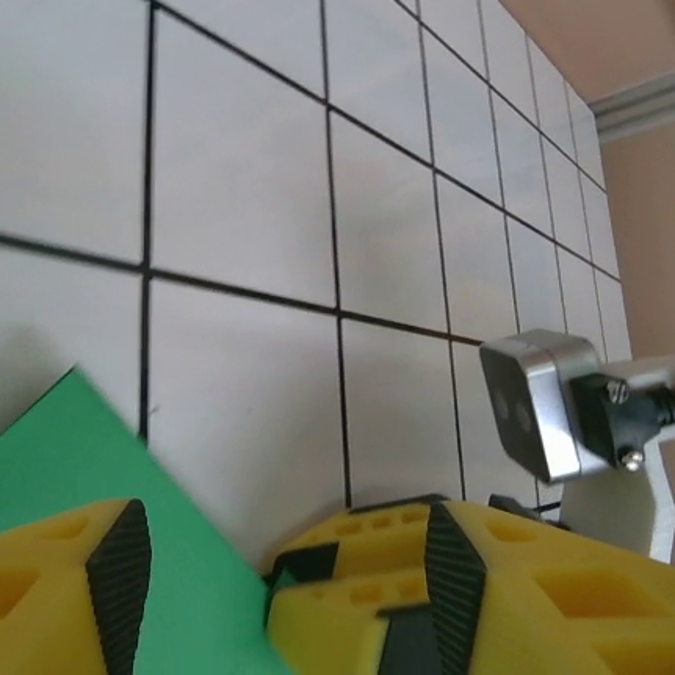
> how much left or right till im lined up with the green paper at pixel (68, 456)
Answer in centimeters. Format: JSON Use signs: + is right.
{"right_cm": -5.7}
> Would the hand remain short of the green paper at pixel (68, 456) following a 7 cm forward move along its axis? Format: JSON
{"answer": false}
